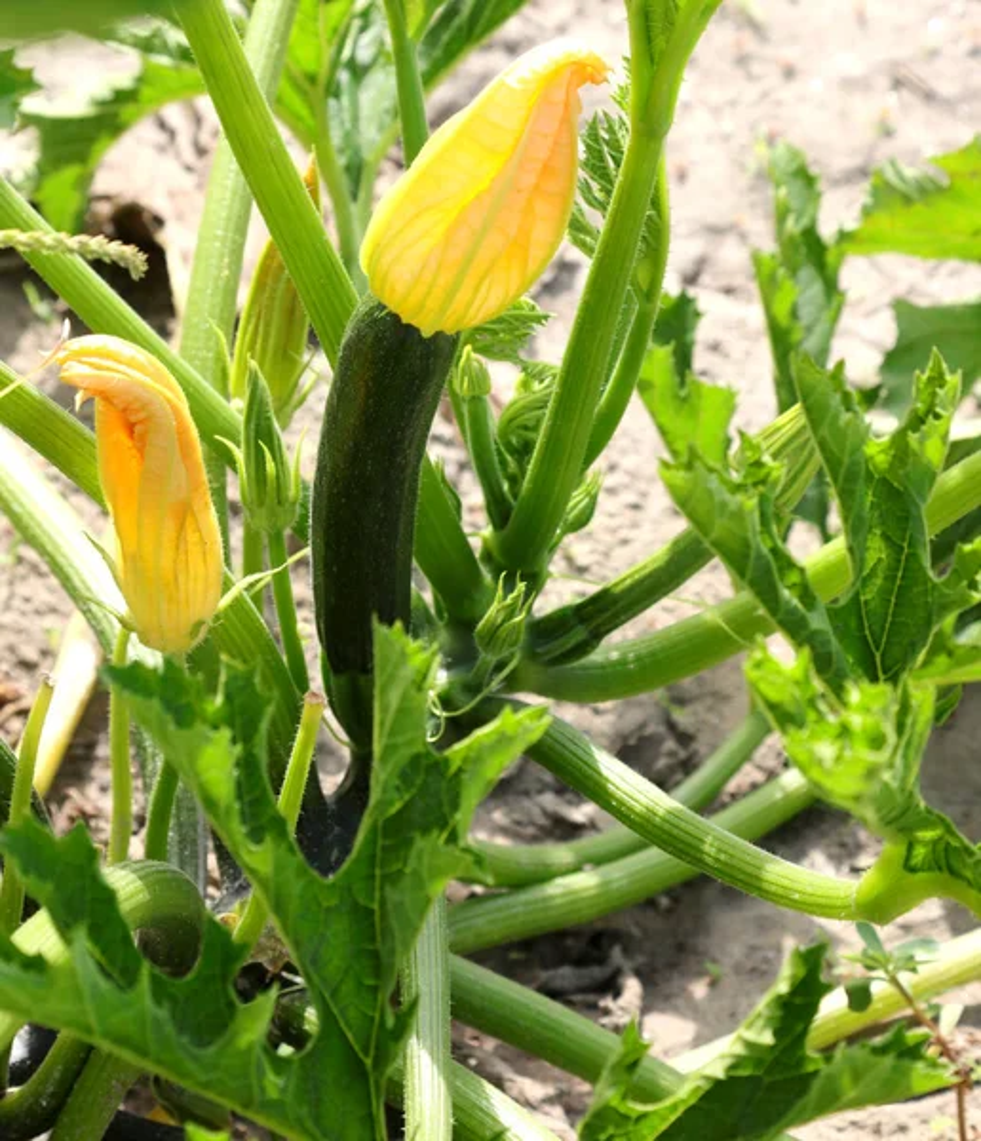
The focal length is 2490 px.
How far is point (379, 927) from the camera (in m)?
0.70
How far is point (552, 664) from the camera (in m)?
0.95
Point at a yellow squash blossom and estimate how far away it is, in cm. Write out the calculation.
Position in the image: (153, 489)
Edge pixels: (111, 337), (191, 645)
Size in pixels = sqrt((191 - 111)^2 + (645 - 337)^2) = 318 px
Actual size ≈ 9.7 cm
Depth = focal length * actual size / size in pixels = 2490 * 9.7 / 318 = 76.0 cm
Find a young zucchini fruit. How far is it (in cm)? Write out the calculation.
Position in the image: (371, 499)
Edge pixels: (348, 780), (390, 312)
Size in pixels = sqrt((390 - 348)^2 + (780 - 312)^2) = 470 px
Actual size ≈ 15.9 cm
Depth = focal length * actual size / size in pixels = 2490 * 15.9 / 470 = 84.2 cm
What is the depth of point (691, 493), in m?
0.74
